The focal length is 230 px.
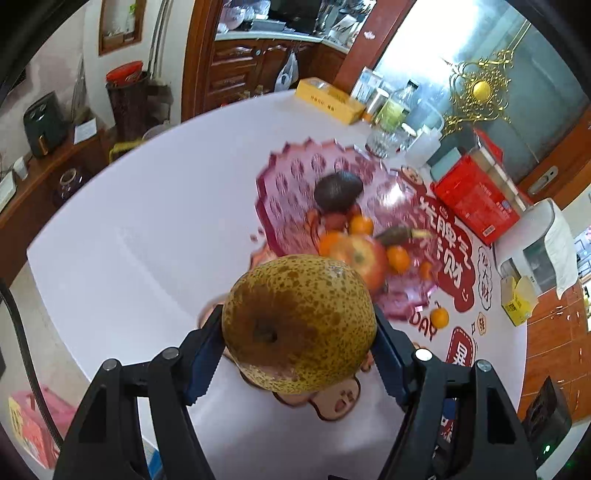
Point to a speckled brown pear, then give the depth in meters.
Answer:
[299,321], 0.077 meters

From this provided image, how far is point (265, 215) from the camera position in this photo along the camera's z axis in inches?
8.68

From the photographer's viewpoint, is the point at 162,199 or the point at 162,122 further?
the point at 162,122

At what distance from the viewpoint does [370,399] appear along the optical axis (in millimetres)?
232

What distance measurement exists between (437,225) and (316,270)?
1.614 ft

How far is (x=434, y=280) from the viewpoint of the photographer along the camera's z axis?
0.261m

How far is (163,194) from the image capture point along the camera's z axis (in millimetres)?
270

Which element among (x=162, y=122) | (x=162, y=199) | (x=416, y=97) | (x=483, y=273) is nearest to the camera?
(x=162, y=199)

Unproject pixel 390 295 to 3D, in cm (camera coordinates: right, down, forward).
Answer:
(11.8, 5.6, 25.9)

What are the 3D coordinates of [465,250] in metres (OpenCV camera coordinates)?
(0.437, 0.000, 0.460)

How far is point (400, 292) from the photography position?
0.866 feet

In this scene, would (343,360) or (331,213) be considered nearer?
(343,360)

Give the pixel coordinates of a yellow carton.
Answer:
(517, 303)

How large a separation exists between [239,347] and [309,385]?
0.105ft

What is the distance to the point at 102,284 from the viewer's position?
192 mm

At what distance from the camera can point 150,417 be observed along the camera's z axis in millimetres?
151

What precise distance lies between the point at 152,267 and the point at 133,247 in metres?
0.039

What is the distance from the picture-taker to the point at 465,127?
0.467 meters

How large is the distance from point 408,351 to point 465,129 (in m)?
0.744

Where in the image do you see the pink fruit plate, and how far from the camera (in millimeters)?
[284, 185], 287 millimeters
